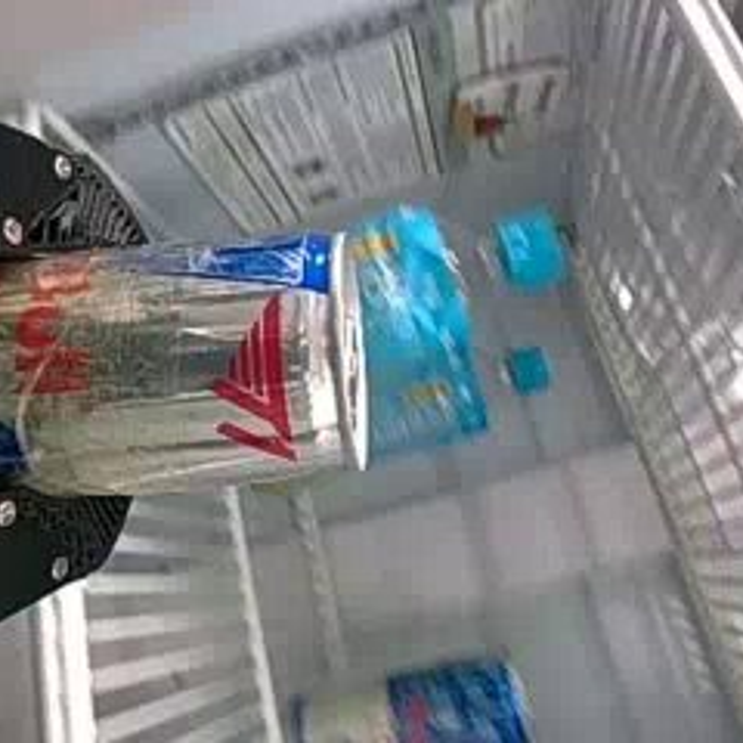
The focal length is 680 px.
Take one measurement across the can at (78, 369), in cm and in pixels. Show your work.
Actual size ≈ 5.1 cm
Edge pixels: (71, 255), (87, 492)
Size in pixels = sqrt((87 - 71)^2 + (492 - 255)^2) = 238 px
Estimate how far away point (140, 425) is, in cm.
12.8
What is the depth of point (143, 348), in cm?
12.8
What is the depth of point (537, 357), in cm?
42.9
